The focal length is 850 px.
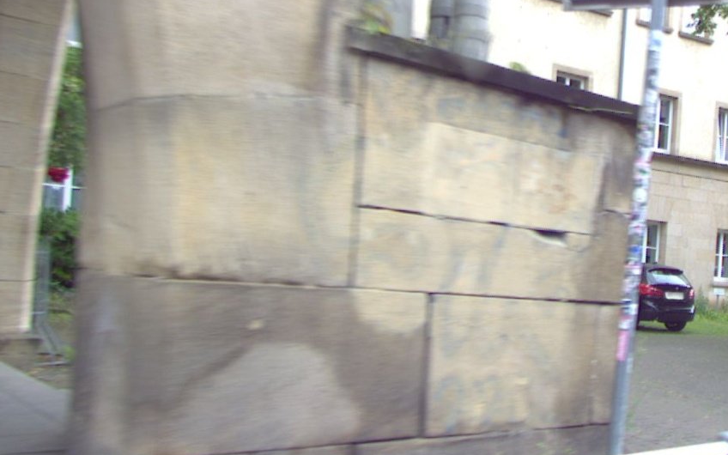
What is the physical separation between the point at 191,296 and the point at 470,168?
4.59 ft

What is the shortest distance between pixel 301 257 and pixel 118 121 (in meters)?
0.83

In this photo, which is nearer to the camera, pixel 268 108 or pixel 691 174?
pixel 268 108

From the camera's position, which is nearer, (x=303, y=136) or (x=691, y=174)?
(x=303, y=136)

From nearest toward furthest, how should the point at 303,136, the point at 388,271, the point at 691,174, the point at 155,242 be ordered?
the point at 155,242 → the point at 303,136 → the point at 388,271 → the point at 691,174

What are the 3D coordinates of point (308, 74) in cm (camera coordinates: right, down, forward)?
(-21, -57, 338)

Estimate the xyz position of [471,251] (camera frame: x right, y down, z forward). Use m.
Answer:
(0.49, 0.11, 3.85)

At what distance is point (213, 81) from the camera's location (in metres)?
3.16

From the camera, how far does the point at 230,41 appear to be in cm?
319

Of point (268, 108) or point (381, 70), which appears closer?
point (268, 108)

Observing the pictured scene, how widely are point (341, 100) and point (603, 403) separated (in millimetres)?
5668

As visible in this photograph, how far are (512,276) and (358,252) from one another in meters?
0.87

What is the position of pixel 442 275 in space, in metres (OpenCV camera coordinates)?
(0.35, 0.20, 3.76)

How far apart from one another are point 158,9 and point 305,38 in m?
0.58

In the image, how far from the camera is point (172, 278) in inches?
122

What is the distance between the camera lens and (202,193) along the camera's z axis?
3.13m

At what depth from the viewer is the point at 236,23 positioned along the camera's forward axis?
320 centimetres

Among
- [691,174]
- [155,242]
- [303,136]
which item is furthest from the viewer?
[691,174]

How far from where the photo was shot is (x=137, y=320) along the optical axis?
3.11 m

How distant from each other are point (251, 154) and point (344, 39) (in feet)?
2.06

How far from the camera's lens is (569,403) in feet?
26.2

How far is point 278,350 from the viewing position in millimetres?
3286

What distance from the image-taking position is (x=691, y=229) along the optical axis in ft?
86.9
